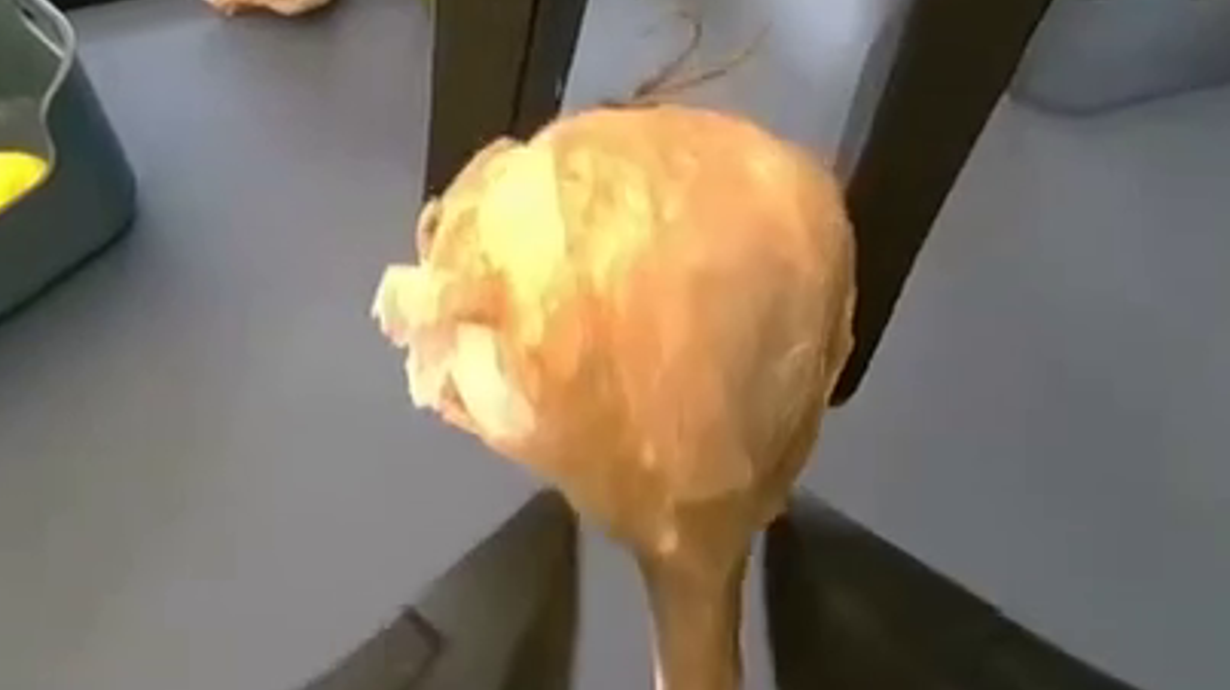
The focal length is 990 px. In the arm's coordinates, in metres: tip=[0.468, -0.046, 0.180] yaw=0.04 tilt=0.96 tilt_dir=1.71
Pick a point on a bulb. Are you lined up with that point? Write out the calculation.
Bulb: at (630, 322)
Going straight down, the gripper lands at: (680, 533)
Error right in the picture: about -0.002 m
Error up in the picture: about 0.000 m
Picture right, in the arm's axes = (cos(yaw), sin(yaw)) = (cos(0.04), sin(0.04)) = (0.999, 0.040)
Picture up, in the arm's axes = (-sin(yaw), cos(yaw)) = (-0.040, 0.999)
Move = error right * picture right + error up * picture up = -0.002 * (0.999, 0.040) + 0.000 * (-0.040, 0.999) = (-0.002, 0.000) m
Target = tip + move = (0.468, -0.046) + (-0.002, 0.000) = (0.466, -0.046) m
Distance to move = sqrt((-0.002)^2 + 0.000^2) = 0.002 m
Lined up (within 0.02 m)? 0.002 < 0.02, so yes
